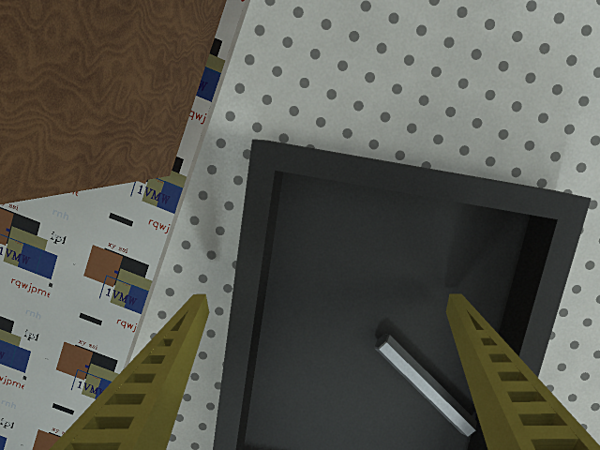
Q: Compute the depth of the tray @ (372, 285) in camera coordinates.
A: 0.123 m
Q: Camera-to-spot at (142, 291) range?
A: 0.885 m
Q: How much more depth does the spot at (168, 126) have than the spot at (307, 95)?
A: 0.615 m
Q: How far back from the lens is the spot at (221, 287)?
A: 0.132 m
